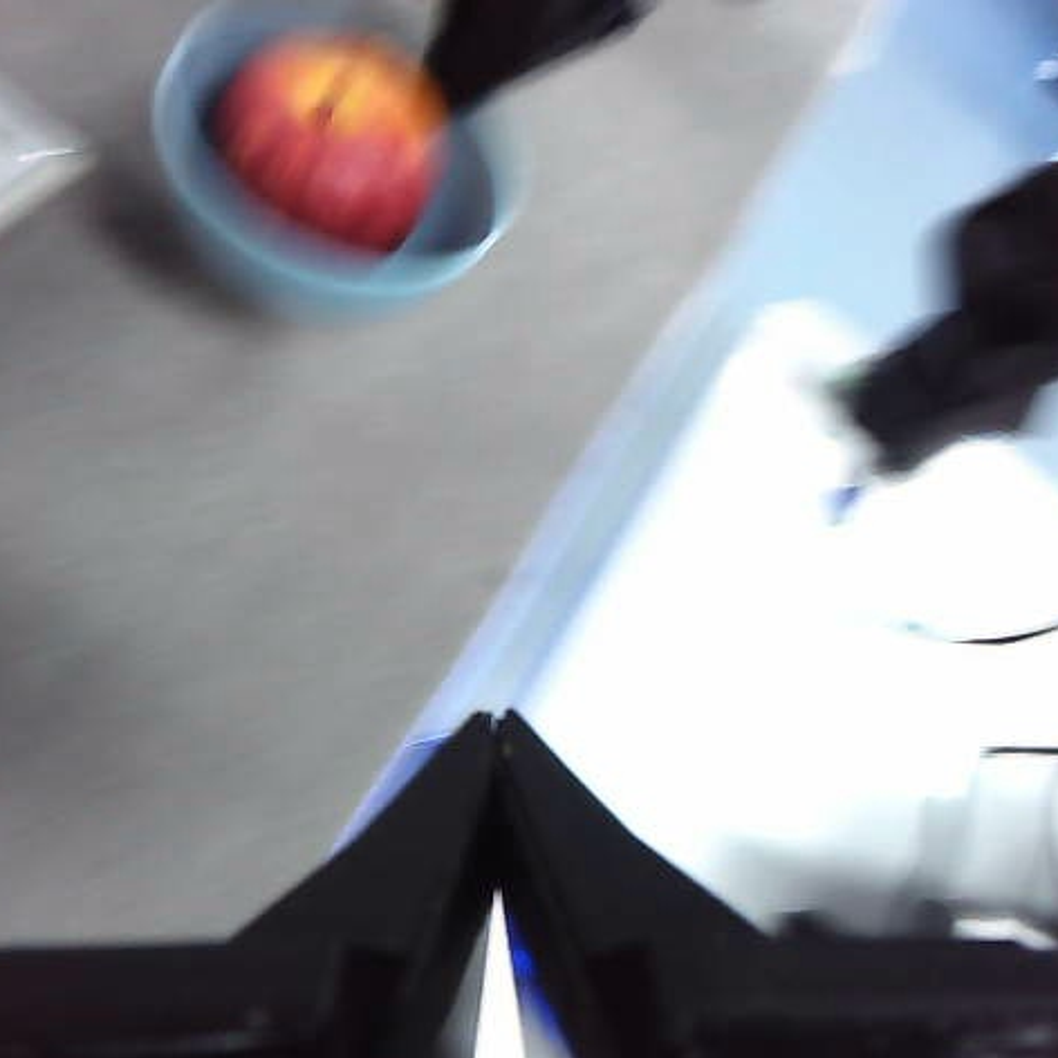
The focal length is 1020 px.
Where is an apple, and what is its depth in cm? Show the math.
Location: (330, 122)
Opposite edges: (236, 76), (436, 183)
Apparent size = √((436 − 236)² + (183 − 76)²) = 227 px
Actual size ≈ 8.3 cm
Depth = focal length × actual size ÷ apparent size = 1020 × 8.3 ÷ 227 = 37.3 cm
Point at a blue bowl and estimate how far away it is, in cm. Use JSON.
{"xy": [305, 279], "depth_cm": 36.7}
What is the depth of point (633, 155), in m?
0.54
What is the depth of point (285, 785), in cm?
35.3
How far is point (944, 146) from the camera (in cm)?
205.9
